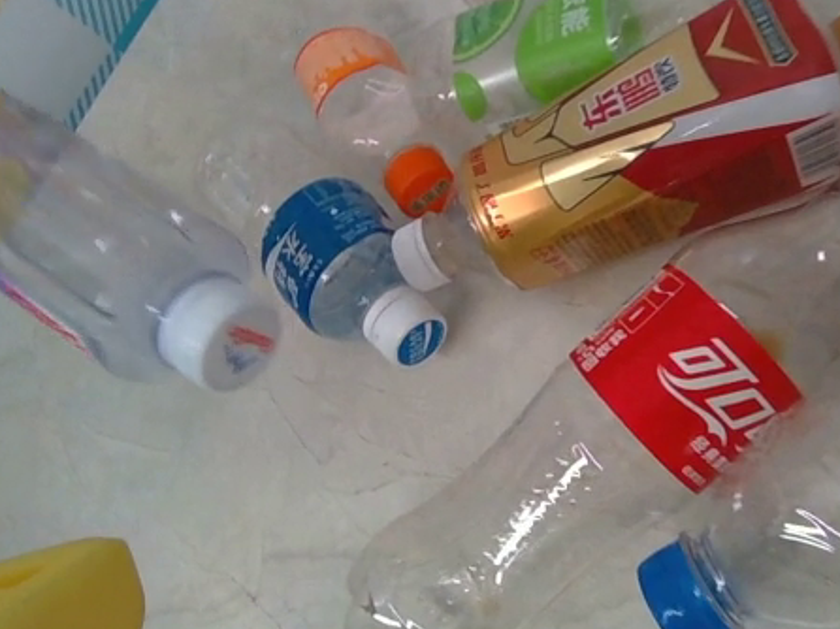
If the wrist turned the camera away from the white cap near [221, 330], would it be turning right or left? Right
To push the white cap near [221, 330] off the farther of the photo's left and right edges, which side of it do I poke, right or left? Left
